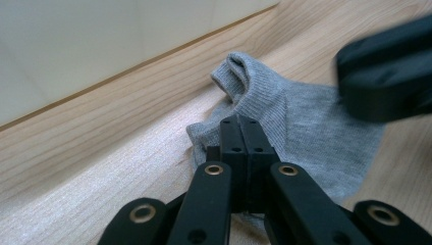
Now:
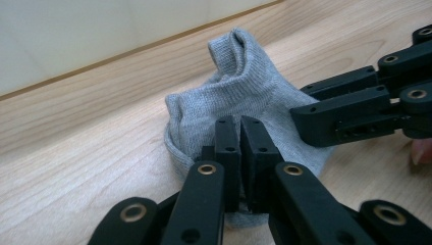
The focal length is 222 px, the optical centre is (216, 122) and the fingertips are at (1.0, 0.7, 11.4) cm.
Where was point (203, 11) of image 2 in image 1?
[205, 21]
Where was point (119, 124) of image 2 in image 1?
[139, 148]
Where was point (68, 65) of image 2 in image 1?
[72, 88]
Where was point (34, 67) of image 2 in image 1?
[35, 93]
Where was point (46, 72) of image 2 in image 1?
[47, 98]
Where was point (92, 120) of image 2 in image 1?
[108, 148]
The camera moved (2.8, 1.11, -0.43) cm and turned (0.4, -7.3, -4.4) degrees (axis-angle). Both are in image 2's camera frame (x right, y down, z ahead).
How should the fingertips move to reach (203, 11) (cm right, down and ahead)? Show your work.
Same point in image 1: (205, 21)
Lens distortion: small
Corrected for the turn = (205, 21) rotated by (-0.4, 7.3, 4.4) degrees = (241, 23)
Parallax in x = 241 - 203 = 38 px
Pixels from centre = 241 - 216 = 25 px
Depth = (focal length · move right - pixels from centre · move ahead) / parallax = (222 · 2.8 - 25 · (-0.43)) / 38 = (621.6 - (-10.75)) / 38 = 632.35 / 38 = 16.6 cm
Right of the camera = (x - centre x) · depth / focal length = (203 - 216) · 16.6 / 222 = -1.0 cm
Down from the camera = (y - centre y) · depth / focal length = (11 - 122) · 16.6 / 222 = -8.3 cm
Offset = (right, down, depth) - fingertips = (-1.0, -8.3, 16.6) - (1.0, 0.7, 11.4) = (-2.0, -9.0, 5.2) cm
Between the fingers? no
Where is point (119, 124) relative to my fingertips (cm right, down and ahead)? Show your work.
Same point in image 1: (139, 148)
Lens distortion: small
Corrected for the turn = (139, 148) rotated by (-0.4, 7.3, 4.4) degrees = (168, 144)
Parallax in x = 168 - 119 = 49 px
Pixels from centre = 168 - 216 = -48 px
Depth = (focal length · move right - pixels from centre · move ahead) / parallax = (222 · 2.8 - (-48) · (-0.43)) / 49 = (621.6 - 20.64) / 49 = 600.96 / 49 = 12.3 cm
Right of the camera = (x - centre x) · depth / focal length = (119 - 216) · 12.3 / 222 = -5.4 cm
Down from the camera = (y - centre y) · depth / focal length = (124 - 122) · 12.3 / 222 = 0.1 cm
Offset = (right, down, depth) - fingertips = (-5.4, 0.1, 12.3) - (1.0, 0.7, 11.4) = (-6.4, -0.6, 0.9) cm
Between the fingers? no
